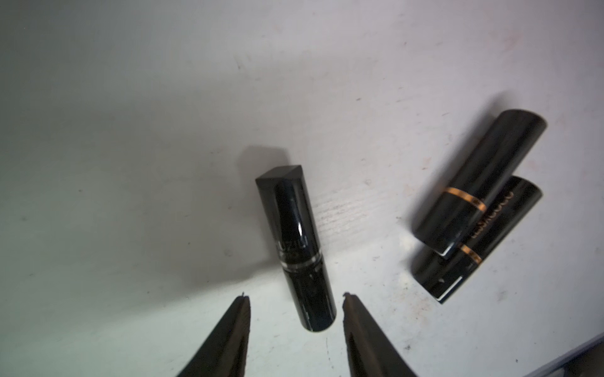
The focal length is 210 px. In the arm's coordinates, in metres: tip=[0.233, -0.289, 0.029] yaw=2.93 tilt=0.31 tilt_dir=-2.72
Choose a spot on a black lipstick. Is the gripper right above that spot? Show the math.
Black lipstick: at (443, 275)
Going straight down, the gripper lands at: (296, 299)
Error right in the picture ≈ 0.084 m
Error up in the picture ≈ -0.004 m
Picture right, in the arm's axes = (cos(yaw), sin(yaw)) = (cos(2.93), sin(2.93)) = (-0.978, 0.210)
Picture up, in the arm's axes = (-sin(yaw), cos(yaw)) = (-0.210, -0.978)
Move = error right × picture right + error up × picture up = 0.084 × (-0.978, 0.210) + (-0.004) × (-0.210, -0.978) = (-0.081, 0.022) m
Goal = tip + move = (0.233, -0.289) + (-0.081, 0.022) = (0.152, -0.267) m
Distance to move = √((-0.081)² + 0.022²) = 0.084 m
Lined up (within 0.02 m)? 0.084 ≥ 0.02, so no
